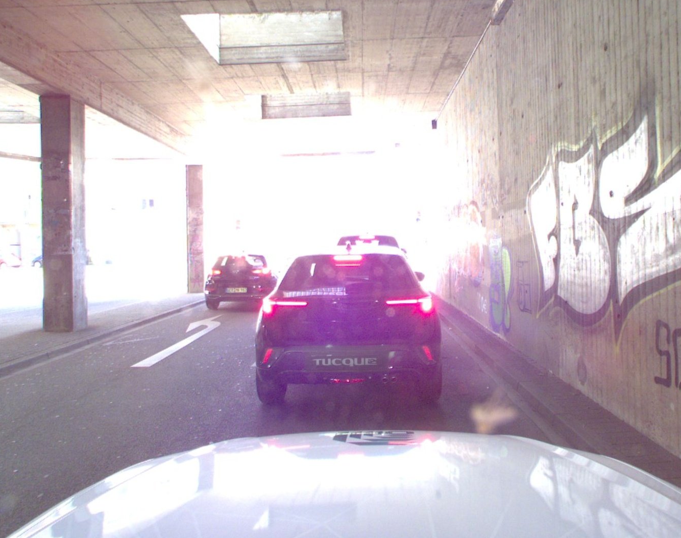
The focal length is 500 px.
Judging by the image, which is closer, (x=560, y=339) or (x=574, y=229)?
(x=574, y=229)

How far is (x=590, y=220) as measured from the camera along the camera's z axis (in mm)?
4342

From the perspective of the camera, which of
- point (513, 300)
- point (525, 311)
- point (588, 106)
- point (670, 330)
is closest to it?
point (670, 330)

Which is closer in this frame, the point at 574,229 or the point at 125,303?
the point at 574,229

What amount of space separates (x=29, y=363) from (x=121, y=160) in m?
12.8

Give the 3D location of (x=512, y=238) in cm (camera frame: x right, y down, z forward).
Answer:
(240, -42, 670)

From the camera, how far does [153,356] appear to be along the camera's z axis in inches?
283

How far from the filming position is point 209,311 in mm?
12063

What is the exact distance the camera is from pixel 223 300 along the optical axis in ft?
39.4

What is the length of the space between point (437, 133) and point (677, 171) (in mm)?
10744

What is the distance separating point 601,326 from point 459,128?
6.91 meters

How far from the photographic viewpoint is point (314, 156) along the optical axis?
17692 mm

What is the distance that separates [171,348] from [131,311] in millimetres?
4456

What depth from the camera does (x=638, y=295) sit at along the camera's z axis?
357cm

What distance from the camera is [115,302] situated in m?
14.6

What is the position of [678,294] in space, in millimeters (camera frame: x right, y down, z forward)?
(2225, 163, 3139)

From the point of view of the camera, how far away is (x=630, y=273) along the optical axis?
12.2ft

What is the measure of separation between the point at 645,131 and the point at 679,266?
102 cm

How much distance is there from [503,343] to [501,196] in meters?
2.11

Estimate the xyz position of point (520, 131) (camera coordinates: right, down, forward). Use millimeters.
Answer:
(2370, -1774, 6245)

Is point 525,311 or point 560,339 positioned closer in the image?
point 560,339

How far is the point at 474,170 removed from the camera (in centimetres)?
888

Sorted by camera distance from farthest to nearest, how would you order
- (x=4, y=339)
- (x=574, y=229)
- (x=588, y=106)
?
(x=4, y=339) → (x=574, y=229) → (x=588, y=106)
